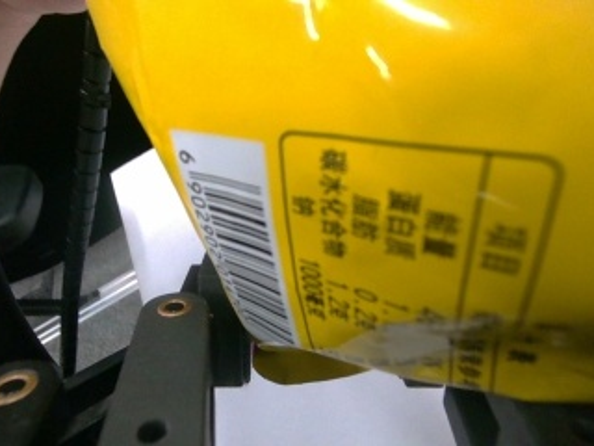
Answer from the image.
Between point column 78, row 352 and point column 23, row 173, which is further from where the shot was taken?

point column 78, row 352

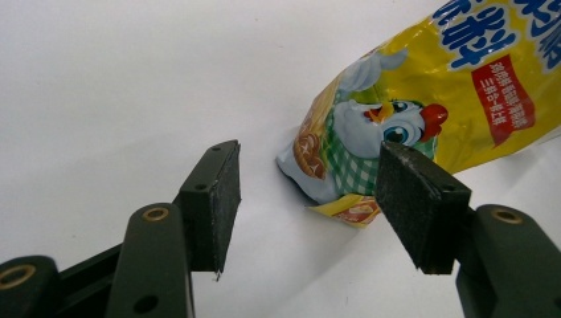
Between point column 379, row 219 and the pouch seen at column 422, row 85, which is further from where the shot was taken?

point column 379, row 219

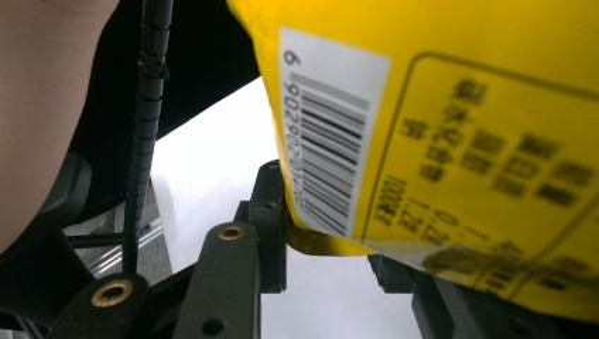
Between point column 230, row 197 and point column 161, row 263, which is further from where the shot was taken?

point column 161, row 263

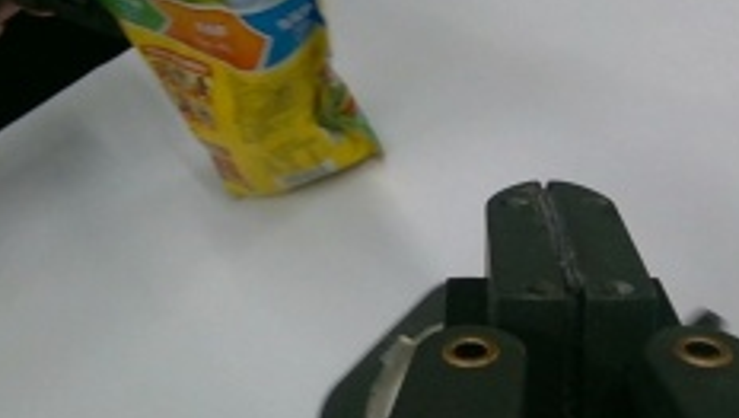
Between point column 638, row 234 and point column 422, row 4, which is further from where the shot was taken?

point column 422, row 4

